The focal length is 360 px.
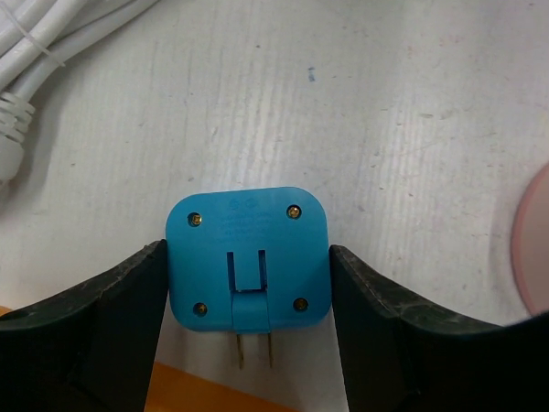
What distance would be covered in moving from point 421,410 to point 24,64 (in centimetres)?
16.9

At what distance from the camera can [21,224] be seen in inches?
6.29

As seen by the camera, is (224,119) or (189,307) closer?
(189,307)

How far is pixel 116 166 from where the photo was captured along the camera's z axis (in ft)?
0.53

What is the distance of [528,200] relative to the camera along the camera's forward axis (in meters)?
0.15

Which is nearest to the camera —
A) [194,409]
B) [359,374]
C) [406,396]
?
[406,396]

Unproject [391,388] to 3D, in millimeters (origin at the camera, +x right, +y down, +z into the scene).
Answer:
(24, 38, 75)

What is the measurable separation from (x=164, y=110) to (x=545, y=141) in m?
0.17

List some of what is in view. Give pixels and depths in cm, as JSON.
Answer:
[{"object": "blue plug", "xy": [248, 251], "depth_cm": 13.8}, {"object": "table", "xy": [416, 127], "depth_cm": 16.2}]

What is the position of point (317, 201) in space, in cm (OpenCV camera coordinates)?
(1.6, -0.2, 13.9)

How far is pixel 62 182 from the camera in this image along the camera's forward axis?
0.16 metres

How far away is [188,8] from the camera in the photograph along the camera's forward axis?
0.17m

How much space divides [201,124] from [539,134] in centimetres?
15.0

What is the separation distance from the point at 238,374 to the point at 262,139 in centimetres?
10.5

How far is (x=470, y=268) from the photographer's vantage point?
15.8 cm

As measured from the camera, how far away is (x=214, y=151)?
16.1 cm

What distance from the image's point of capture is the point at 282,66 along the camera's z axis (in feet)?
0.54

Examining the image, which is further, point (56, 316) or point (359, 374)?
point (359, 374)
